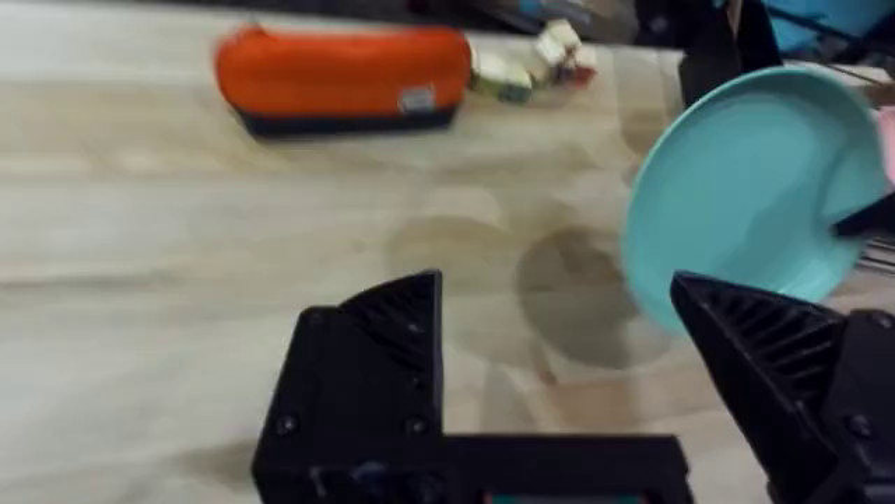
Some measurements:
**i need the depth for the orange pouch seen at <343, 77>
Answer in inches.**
Approx. 17.4 in

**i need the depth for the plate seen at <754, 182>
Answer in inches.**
Approx. 13.0 in

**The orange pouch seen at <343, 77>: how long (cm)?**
Approx. 23.1 cm

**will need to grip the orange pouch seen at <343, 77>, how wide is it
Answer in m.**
Approx. 0.093 m

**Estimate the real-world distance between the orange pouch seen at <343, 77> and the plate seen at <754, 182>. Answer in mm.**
Approx. 327 mm

